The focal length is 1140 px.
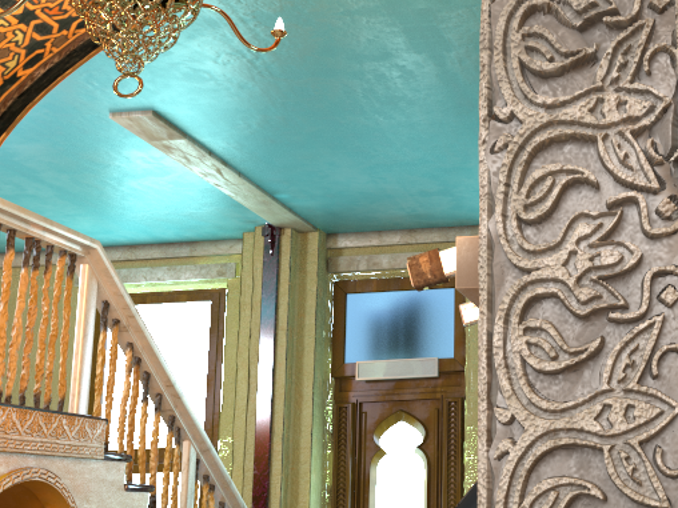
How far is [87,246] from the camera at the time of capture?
7.85 metres

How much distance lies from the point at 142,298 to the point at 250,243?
5.13ft

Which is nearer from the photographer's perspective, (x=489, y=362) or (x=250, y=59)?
(x=489, y=362)

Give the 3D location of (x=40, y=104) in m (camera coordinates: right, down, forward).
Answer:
(-2.18, -1.13, 9.44)

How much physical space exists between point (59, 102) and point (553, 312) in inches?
337

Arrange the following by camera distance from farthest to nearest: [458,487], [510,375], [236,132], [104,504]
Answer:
[458,487], [236,132], [104,504], [510,375]

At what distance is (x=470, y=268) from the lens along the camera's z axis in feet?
18.1

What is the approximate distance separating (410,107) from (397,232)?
3.96 metres

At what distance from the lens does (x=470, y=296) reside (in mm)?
5708

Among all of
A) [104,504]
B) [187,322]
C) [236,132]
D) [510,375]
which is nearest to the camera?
[510,375]

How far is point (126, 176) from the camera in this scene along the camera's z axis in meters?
11.3

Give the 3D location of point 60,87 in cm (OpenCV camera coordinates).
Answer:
(-196, -121, 906)

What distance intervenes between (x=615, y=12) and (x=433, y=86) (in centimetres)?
751

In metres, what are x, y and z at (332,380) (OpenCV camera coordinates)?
(-0.01, 1.42, 13.10)

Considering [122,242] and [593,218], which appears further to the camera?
[122,242]

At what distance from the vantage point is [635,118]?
3.94 feet

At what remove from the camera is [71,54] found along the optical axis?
6636 mm

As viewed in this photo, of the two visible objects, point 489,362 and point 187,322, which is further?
point 187,322

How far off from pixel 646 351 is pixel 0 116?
5955 mm

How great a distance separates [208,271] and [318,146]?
3786 mm

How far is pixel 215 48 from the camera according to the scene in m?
8.19

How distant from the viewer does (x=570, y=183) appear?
120 cm

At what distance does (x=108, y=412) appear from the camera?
8.17 m
